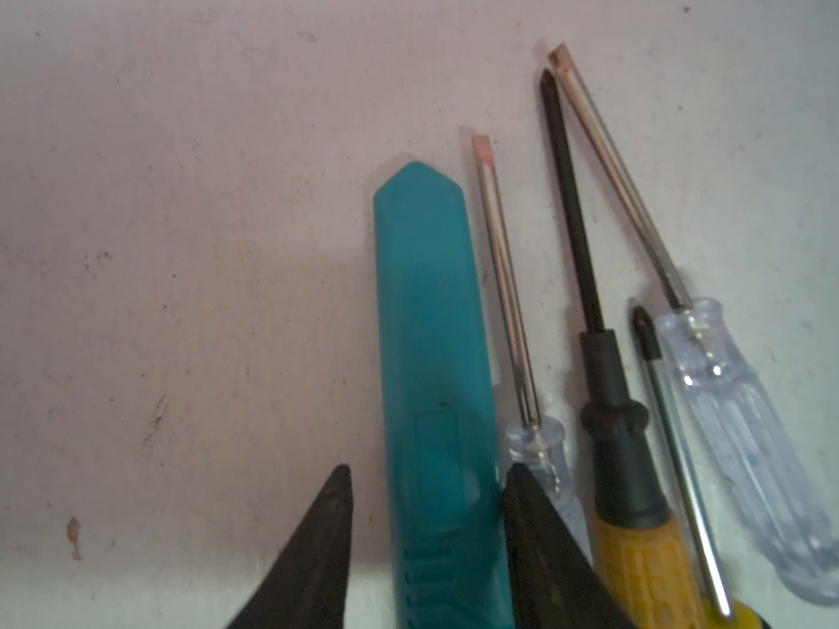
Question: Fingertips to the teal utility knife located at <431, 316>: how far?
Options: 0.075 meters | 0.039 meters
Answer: 0.039 meters

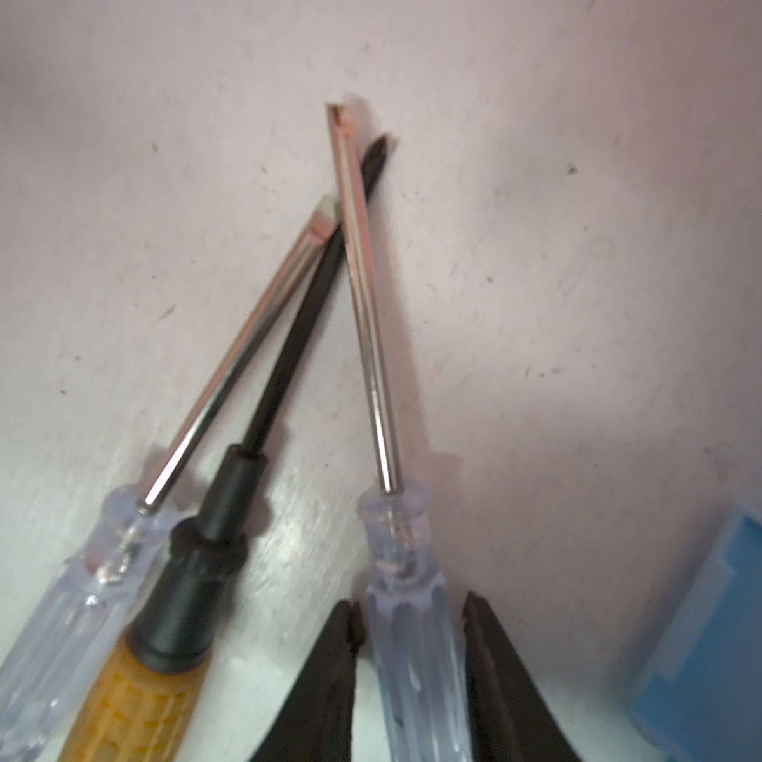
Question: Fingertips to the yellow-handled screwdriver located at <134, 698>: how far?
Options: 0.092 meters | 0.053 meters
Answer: 0.053 meters

